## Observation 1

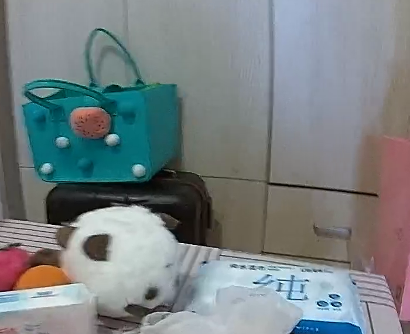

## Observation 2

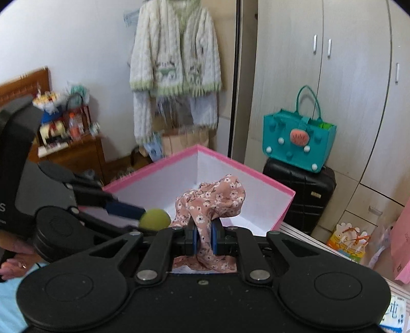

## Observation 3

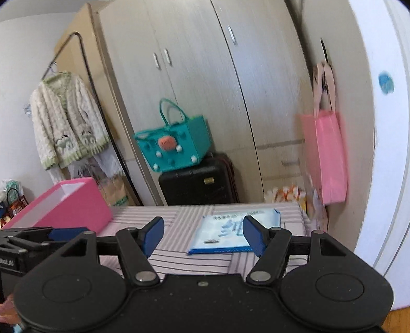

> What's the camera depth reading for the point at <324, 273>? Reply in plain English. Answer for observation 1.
Around 32.4cm.
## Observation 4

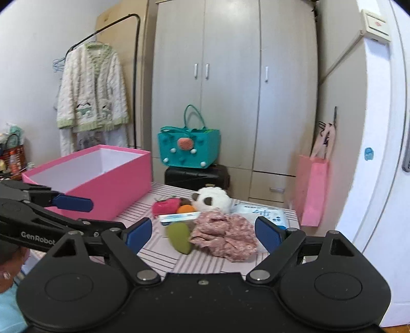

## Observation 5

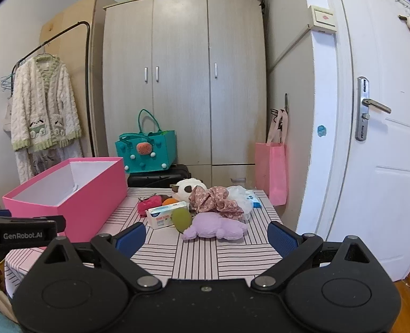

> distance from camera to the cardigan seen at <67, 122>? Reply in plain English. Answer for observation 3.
The camera is 104.1cm from the cardigan seen at <67, 122>.
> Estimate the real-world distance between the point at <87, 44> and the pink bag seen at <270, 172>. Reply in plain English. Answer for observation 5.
Approximately 120.8cm.
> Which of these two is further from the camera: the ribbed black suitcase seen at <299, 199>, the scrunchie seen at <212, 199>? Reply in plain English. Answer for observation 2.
The ribbed black suitcase, it's more distant.
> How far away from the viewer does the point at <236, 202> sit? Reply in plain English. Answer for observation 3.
It's about 102.9cm away.
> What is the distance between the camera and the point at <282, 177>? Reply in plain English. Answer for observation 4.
Roughly 114.3cm.
